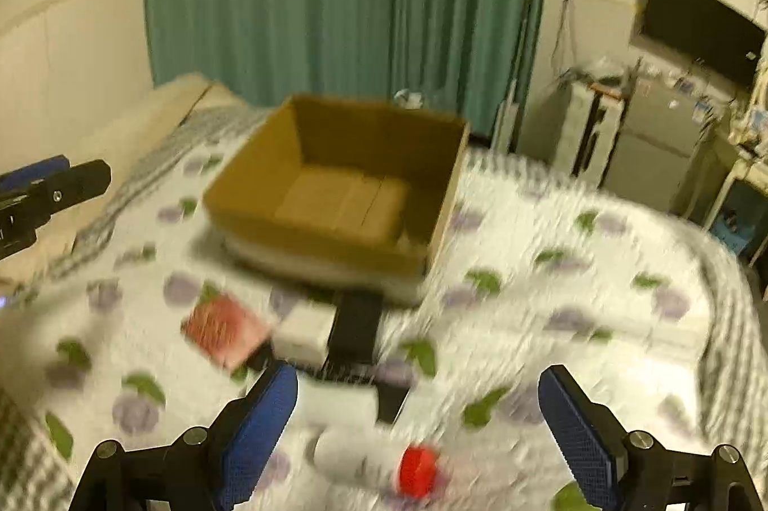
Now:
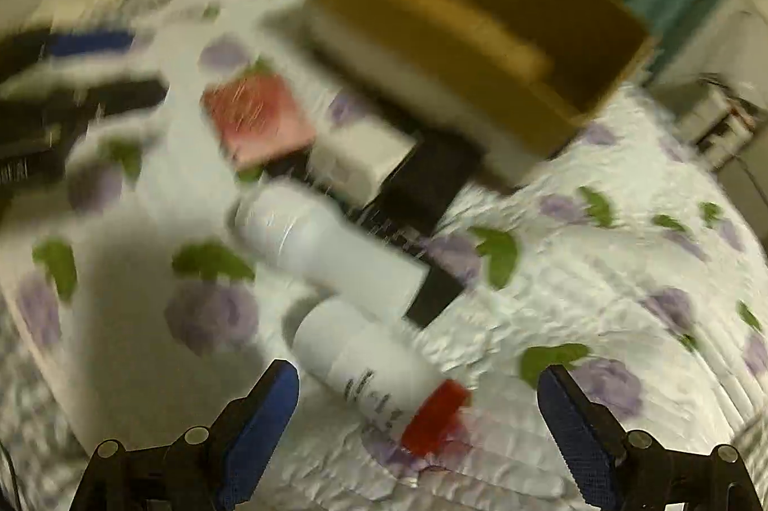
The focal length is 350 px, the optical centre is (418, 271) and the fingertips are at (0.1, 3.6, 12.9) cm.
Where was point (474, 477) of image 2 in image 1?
[457, 494]
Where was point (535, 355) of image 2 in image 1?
[472, 408]
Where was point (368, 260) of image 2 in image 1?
[338, 398]
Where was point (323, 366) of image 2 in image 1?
[336, 466]
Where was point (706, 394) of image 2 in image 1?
[634, 362]
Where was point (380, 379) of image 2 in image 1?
[373, 458]
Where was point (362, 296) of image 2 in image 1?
[344, 422]
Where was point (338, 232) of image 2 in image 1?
[312, 391]
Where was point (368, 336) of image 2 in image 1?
[357, 440]
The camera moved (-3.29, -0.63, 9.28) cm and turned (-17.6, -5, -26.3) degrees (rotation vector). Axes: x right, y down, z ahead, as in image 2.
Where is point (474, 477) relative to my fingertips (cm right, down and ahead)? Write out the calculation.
Match in image 1: (457, 494)
Lens distortion: too large to triangulate
Estimated depth ≈ 12.6 cm
Right of the camera ≈ 2.3 cm
Down from the camera ≈ 8.6 cm
Offset = (right, down, depth) - fingertips = (2.3, 8.6, 12.6) - (0.1, 3.6, 12.9) = (2.2, 5.0, -0.3) cm
Between the fingers? no
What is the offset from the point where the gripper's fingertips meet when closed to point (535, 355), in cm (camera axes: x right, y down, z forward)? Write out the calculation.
Match in image 1: (472, 408)
Lens distortion: too large to triangulate
Estimated depth ≈ 17.7 cm
Right of the camera ≈ 6.3 cm
Down from the camera ≈ 4.6 cm
Offset = (right, down, depth) - fingertips = (6.3, 4.6, 17.7) - (0.1, 3.6, 12.9) = (6.2, 1.0, 4.8) cm
Between the fingers? no
